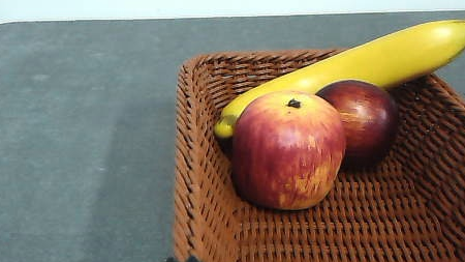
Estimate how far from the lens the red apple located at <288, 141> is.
272 mm
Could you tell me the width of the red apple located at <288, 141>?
67 mm
